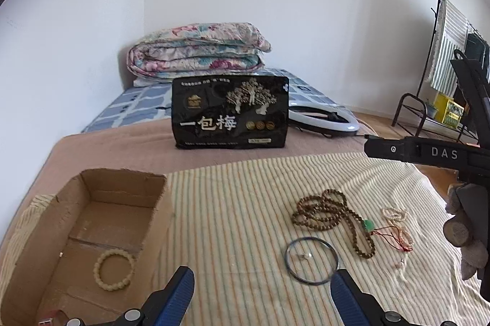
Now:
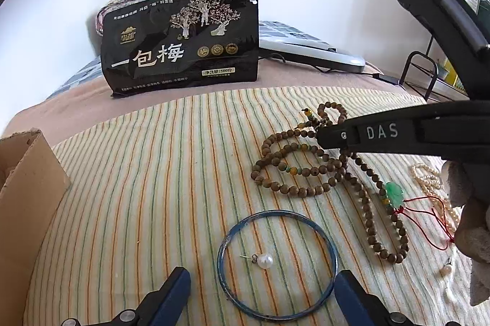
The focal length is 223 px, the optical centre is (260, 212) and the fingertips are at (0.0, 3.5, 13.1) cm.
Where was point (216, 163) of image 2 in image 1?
[274, 209]
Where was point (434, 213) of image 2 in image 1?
[393, 235]
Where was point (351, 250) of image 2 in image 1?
[346, 254]
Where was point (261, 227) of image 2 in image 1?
[304, 245]
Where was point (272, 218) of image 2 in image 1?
[308, 240]
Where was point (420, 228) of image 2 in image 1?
[383, 243]
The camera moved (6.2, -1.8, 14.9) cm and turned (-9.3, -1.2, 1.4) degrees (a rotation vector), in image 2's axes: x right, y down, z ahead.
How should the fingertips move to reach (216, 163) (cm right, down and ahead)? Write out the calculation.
Match in image 1: (274, 209)
Lens distortion: small
Corrected for the turn = (274, 209) rotated by (9.3, 1.2, -1.4) degrees = (278, 172)
Parallax in x = 278 - 216 = 62 px
Pixels from centre = 278 - 260 = 18 px
Depth = (focal length * move right - pixels from centre * move ahead) / parallax = (223 * 6.2 - 18 * 14.9) / 62 = (1382.6 - 268.2) / 62 = 1114.4 / 62 = 18.0 cm
Right of the camera: about -3.6 cm
Down from the camera: about -4.1 cm
Offset = (right, down, depth) - fingertips = (-3.6, -4.1, 18.0) - (0.0, 3.5, 13.1) = (-3.6, -7.6, 4.9) cm
Would the fingertips close on that exact spot? no
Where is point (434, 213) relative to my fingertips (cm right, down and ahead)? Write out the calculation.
Match in image 1: (393, 235)
Lens distortion: too large to triangulate
Estimated depth: about 15.0 cm
Right of the camera: about 15.2 cm
Down from the camera: about 0.0 cm
Offset = (right, down, depth) - fingertips = (15.2, 0.0, 15.0) - (0.0, 3.5, 13.1) = (15.2, -3.5, 1.9) cm
Would the fingertips close on that exact spot? no
